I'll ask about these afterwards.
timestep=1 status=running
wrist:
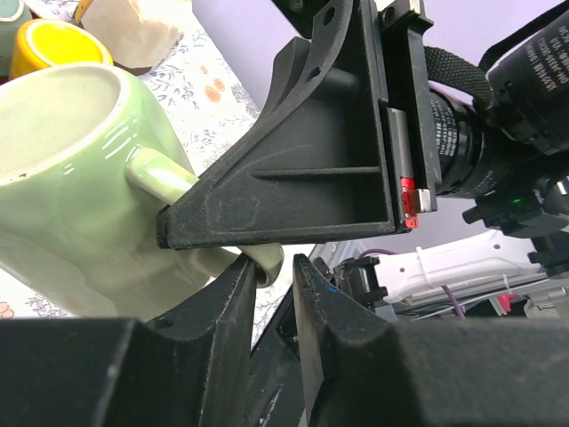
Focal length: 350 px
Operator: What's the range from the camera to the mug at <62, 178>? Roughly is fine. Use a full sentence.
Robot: The camera sees the mug at <62, 178> at a depth of 4 inches.
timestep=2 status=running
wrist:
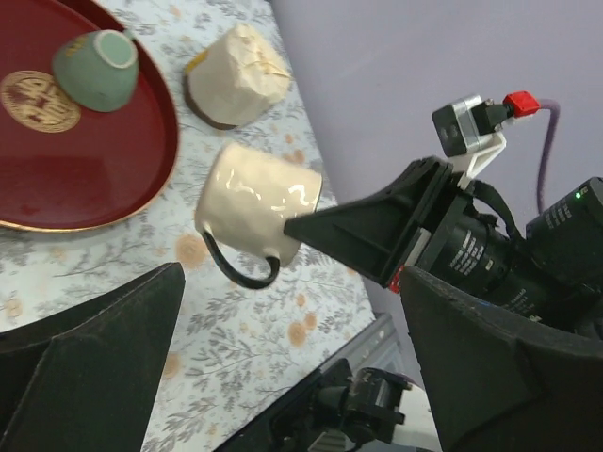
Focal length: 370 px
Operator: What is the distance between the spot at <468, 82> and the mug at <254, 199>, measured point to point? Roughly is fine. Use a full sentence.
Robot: Measured point to point, the spot at <468, 82> and the mug at <254, 199> are 20 inches apart.
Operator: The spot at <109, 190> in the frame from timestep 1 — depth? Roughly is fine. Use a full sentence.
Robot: Measured from the camera, the spot at <109, 190> in the frame from timestep 1 is 4 inches away.
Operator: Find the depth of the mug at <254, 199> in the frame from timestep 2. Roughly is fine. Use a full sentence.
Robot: Looking through the camera, the mug at <254, 199> in the frame from timestep 2 is about 11 inches away.
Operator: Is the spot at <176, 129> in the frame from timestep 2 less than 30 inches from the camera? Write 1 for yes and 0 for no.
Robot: 1
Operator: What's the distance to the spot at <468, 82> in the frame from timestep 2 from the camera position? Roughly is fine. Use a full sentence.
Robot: The camera sees the spot at <468, 82> in the frame from timestep 2 at a depth of 24 inches.
